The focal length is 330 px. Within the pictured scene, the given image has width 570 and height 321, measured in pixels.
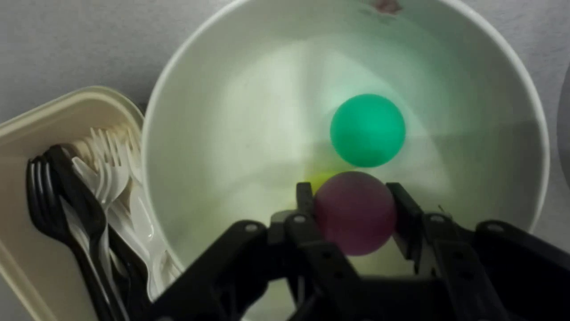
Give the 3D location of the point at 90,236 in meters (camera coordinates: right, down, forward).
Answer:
(-0.145, 0.055, 0.243)

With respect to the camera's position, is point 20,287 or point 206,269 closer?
point 206,269

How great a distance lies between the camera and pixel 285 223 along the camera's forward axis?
0.125 meters

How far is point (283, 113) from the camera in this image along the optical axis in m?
0.204

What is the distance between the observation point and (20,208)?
23.7 centimetres

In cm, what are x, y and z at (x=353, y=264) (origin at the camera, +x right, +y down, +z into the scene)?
(4.3, 6.6, 20.9)

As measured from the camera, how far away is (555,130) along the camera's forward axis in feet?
0.661

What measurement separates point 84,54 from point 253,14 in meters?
0.151

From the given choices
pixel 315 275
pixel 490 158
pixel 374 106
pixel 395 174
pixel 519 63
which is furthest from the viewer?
pixel 395 174

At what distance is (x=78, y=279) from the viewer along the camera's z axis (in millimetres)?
262

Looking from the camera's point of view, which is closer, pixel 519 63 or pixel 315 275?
pixel 315 275

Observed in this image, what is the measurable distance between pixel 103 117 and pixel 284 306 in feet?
0.533

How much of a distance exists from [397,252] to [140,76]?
0.673 feet

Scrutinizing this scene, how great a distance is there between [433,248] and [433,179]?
10.5 cm

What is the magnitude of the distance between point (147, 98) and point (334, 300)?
0.664ft

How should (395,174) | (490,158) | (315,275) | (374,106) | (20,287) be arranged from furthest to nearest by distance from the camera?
1. (20,287)
2. (395,174)
3. (374,106)
4. (490,158)
5. (315,275)

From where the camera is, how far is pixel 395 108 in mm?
188

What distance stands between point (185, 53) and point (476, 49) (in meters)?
0.118

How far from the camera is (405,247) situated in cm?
14.0

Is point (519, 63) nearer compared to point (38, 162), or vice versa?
point (519, 63)

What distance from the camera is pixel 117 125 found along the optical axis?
0.744 ft

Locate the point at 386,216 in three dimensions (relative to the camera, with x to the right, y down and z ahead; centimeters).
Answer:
(4.5, 2.4, 14.5)

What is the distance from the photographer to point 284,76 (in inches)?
7.55
